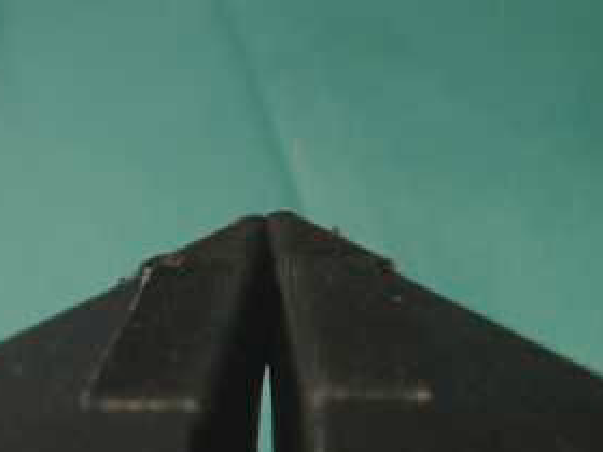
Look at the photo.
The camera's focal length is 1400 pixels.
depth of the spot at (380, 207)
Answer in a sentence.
I'd estimate 34.2 cm.
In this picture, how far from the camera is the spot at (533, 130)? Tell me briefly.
Close to 34.5 cm.
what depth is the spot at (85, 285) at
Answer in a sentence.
It's 33.3 cm away.
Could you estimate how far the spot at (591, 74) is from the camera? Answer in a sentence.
The camera is 34.7 cm from the spot at (591, 74).
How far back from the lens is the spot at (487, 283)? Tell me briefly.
Somewhere near 34.5 cm.
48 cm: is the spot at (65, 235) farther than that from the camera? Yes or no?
No.
